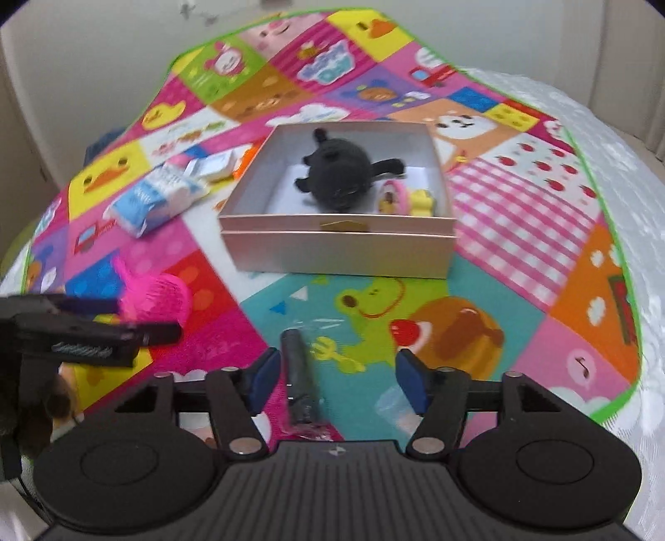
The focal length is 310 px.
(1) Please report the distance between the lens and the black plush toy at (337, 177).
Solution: Approximately 0.297 m.
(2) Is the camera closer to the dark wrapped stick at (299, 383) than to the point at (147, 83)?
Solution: Yes.
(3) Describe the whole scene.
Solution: A colorful mat printed with cartoon animals and patterns is spread over a pale, textured cover. An open light-colored box on it holds a black toy and a small pink and yellow item, with a blue and white packet, a bright pink object and a dark stick in clear wrapping lying around it. Black gripper parts with blue tips show at the bottom, and another black device is at the left edge.
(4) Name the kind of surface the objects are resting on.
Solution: A colorful patchwork-patterned mat
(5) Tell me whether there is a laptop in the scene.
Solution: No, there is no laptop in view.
